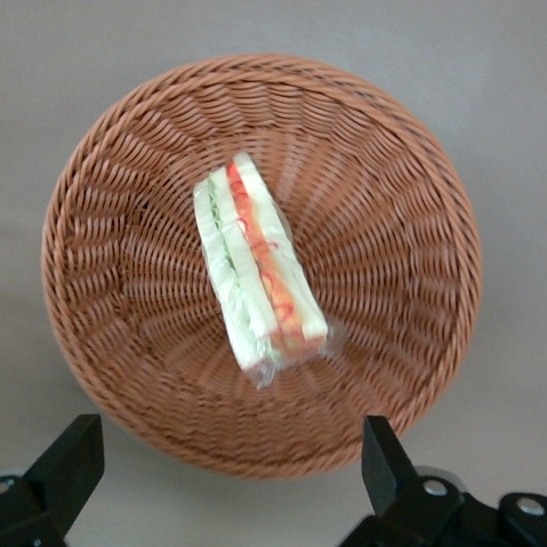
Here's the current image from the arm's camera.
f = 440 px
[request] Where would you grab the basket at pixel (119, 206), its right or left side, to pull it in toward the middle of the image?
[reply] right
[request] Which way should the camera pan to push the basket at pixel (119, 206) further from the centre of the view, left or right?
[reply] right
